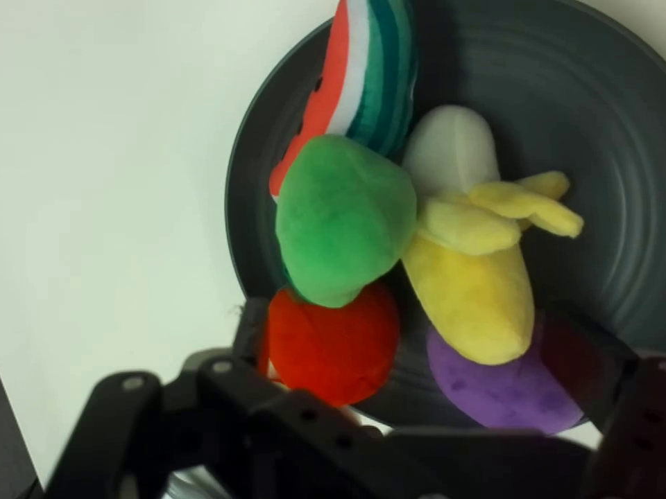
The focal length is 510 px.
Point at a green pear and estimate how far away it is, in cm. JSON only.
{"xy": [345, 218], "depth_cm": 20.3}
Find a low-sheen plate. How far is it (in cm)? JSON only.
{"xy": [629, 118], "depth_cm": 23.5}
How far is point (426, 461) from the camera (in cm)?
8.8
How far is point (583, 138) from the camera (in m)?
0.252
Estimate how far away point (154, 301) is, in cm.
42.2
